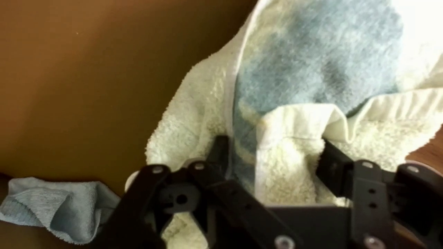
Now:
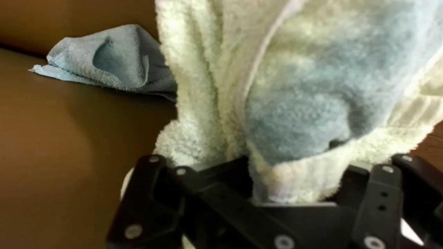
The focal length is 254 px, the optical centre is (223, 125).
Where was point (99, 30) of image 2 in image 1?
[62, 181]
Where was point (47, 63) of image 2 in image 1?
[7, 192]
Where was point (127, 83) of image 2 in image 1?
[77, 238]
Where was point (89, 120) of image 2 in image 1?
out of view
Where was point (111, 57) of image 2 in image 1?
[69, 210]
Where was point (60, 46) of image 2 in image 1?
[24, 184]
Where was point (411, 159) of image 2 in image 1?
on the gripper
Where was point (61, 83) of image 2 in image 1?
[17, 230]
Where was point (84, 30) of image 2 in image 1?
[50, 176]
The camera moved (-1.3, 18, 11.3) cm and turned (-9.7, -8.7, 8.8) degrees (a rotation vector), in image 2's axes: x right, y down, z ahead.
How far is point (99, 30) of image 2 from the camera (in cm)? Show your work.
Match in image 1: (62, 181)
Lens distortion: small
Corrected for the turn = (62, 181) rotated by (9.7, 8.7, -8.8) degrees = (121, 153)
Parallax in y = 153 - 30 = 123 px
Pixels from centre = 153 - 125 = 28 px
Depth = (focal length · move down - pixels from centre · move ahead) / parallax = (254 · 18 - 28 · 11.3) / 123 = (4572 - 316.4) / 123 = 4255.6 / 123 = 34.6 cm
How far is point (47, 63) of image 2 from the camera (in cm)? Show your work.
Match in image 1: (7, 192)
Lens distortion: small
Corrected for the turn = (7, 192) rotated by (9.7, 8.7, -8.8) degrees = (80, 168)
Parallax in y = 168 - 63 = 105 px
Pixels from centre = 168 - 125 = 43 px
Depth = (focal length · move down - pixels from centre · move ahead) / parallax = (254 · 18 - 43 · 11.3) / 105 = (4572 - 485.9) / 105 = 4086.1 / 105 = 38.9 cm
